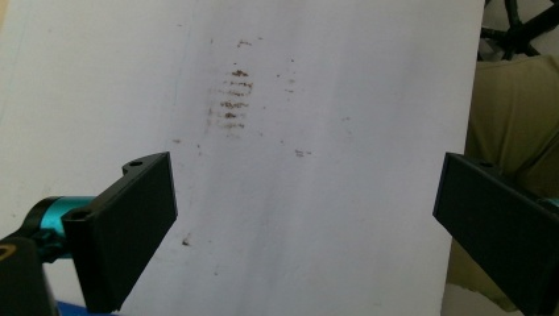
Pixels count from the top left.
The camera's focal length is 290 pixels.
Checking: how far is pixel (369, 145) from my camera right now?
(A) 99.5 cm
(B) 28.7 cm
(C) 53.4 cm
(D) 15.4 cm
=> (B) 28.7 cm
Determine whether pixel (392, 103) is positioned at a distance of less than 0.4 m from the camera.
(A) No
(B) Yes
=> (B) Yes
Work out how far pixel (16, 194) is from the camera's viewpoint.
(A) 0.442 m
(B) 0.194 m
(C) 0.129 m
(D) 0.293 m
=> (D) 0.293 m
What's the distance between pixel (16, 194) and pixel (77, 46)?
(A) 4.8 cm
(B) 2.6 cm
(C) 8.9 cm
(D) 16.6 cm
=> (D) 16.6 cm
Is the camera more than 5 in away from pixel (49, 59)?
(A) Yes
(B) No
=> (A) Yes
